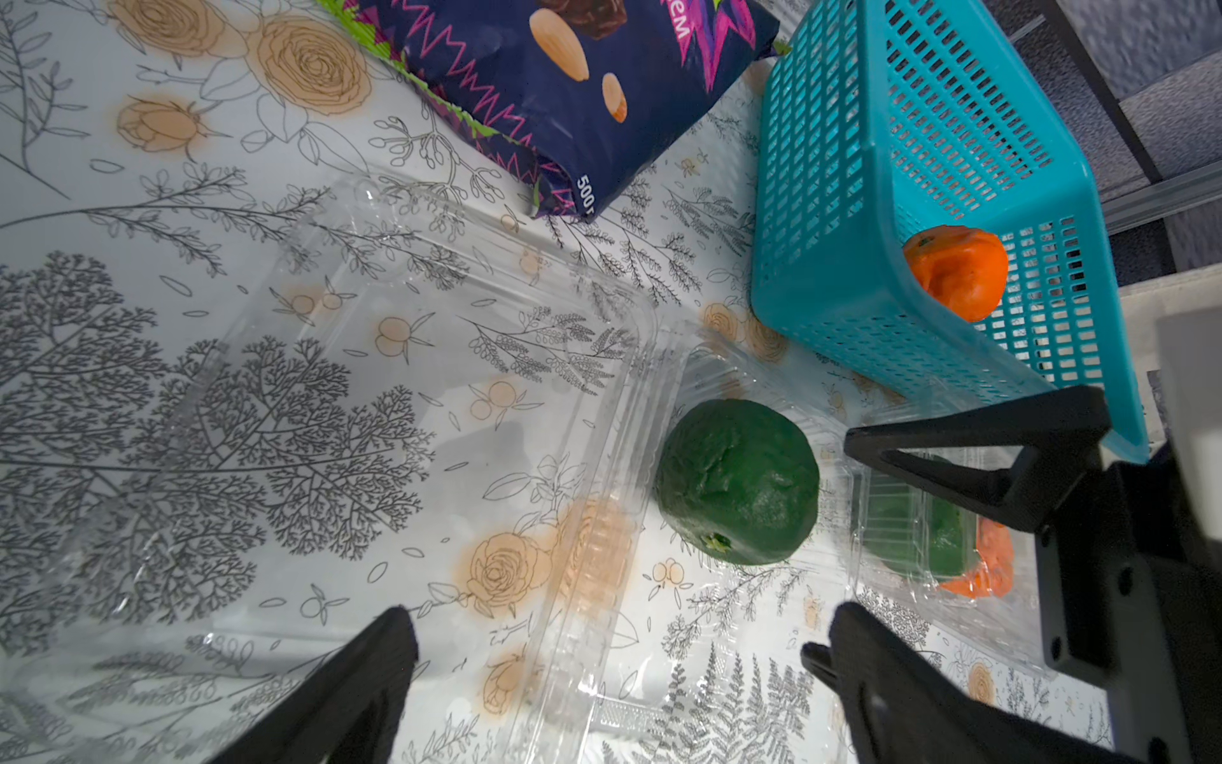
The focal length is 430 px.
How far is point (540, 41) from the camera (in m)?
0.17
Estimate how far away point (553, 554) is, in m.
0.18
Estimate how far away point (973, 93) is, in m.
0.33
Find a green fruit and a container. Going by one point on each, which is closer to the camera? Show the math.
Green fruit: pixel (736, 470), depth ≈ 17.0 cm
Container: pixel (914, 134), depth ≈ 35.9 cm
Comparison: 17.0 < 35.9
Closer: green fruit
